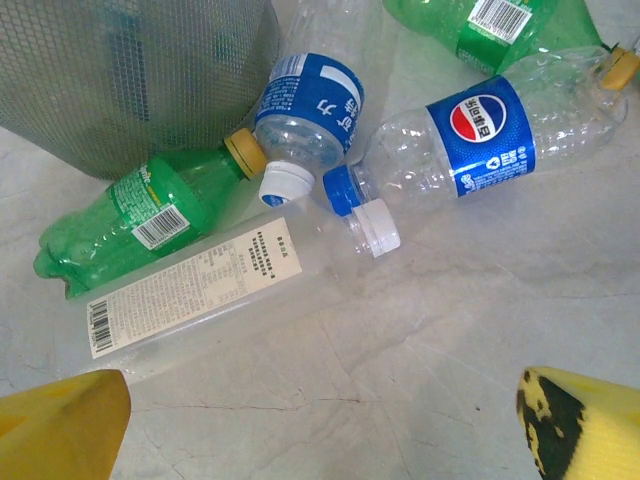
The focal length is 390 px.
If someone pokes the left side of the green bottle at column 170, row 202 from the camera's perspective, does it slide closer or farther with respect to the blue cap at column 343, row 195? closer
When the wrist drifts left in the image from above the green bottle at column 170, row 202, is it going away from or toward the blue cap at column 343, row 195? away from
